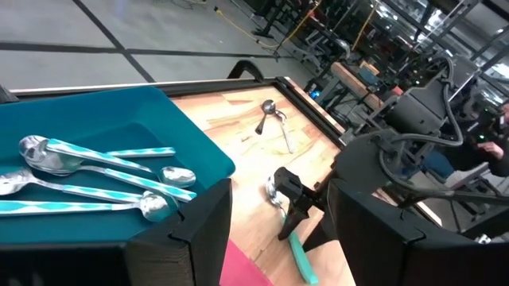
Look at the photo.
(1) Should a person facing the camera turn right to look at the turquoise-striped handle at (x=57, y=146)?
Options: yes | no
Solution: yes
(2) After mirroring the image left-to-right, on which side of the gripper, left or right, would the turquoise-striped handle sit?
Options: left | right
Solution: right
